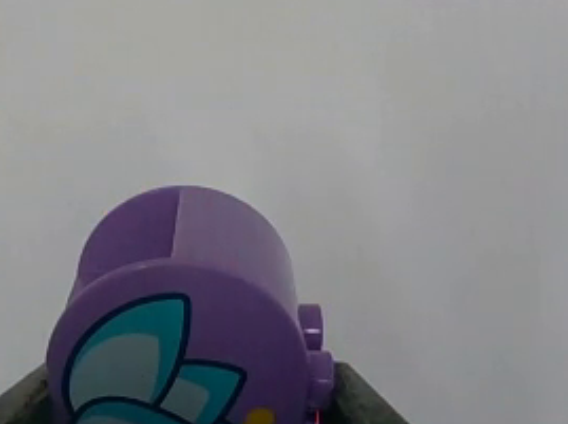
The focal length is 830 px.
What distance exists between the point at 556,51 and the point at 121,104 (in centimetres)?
14.7

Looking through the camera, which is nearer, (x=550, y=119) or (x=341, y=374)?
(x=341, y=374)

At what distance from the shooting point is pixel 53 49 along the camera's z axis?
258 millimetres

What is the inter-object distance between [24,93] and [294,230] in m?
0.101

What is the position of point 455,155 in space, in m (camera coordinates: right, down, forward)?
(0.059, -0.019, 0.294)

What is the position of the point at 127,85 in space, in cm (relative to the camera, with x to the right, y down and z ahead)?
(-5.0, -4.0, 26.5)

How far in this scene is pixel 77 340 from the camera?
0.385 ft

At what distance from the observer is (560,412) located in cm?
33.3

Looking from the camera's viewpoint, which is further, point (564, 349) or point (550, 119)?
point (564, 349)

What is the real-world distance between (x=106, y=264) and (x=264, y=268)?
0.97 inches

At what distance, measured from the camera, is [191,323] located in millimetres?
117

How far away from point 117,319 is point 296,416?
0.102ft

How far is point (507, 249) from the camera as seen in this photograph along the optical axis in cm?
30.9

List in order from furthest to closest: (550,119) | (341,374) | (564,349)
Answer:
1. (564,349)
2. (550,119)
3. (341,374)

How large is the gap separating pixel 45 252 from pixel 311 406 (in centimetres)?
17.0

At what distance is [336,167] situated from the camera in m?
0.287

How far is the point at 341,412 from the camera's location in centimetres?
11.6

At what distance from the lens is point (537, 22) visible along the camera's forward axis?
288 mm

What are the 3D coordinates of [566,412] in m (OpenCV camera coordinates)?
(0.113, 0.081, 0.334)

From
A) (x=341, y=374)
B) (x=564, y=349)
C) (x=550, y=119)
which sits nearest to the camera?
(x=341, y=374)

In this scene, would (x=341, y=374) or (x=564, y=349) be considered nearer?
(x=341, y=374)

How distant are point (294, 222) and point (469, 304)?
0.076 meters

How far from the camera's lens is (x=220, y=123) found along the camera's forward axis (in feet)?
0.900
